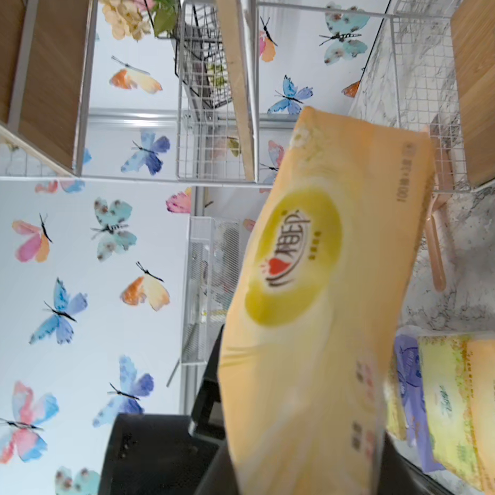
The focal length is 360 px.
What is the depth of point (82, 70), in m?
0.352
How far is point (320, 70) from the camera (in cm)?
81.8
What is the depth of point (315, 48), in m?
0.759
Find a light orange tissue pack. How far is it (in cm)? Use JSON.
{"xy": [306, 350], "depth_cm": 7.2}
